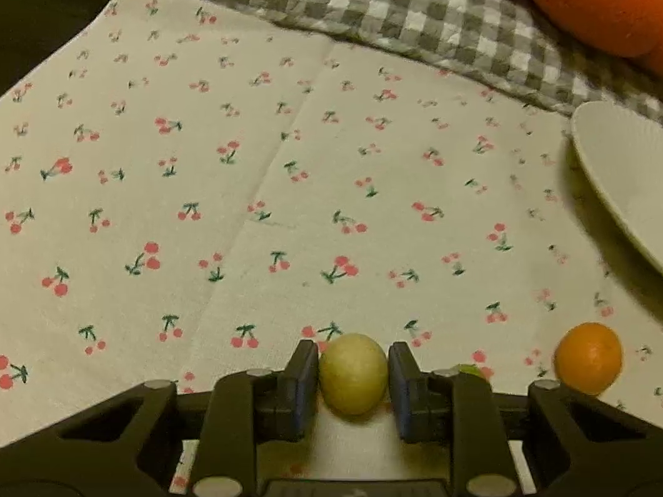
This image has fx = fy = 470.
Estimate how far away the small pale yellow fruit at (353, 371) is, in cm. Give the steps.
Actual span ≈ 2.9 cm
Opposite edges: (353, 333), (353, 415)
Span in pixels = 415 − 333 = 82 px
Depth = focal length × actual span ÷ span in pixels = 470 × 2.9 ÷ 82 = 16.6 cm
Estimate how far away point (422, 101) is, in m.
0.33
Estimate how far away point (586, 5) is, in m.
0.31
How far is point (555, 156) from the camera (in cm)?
32.2
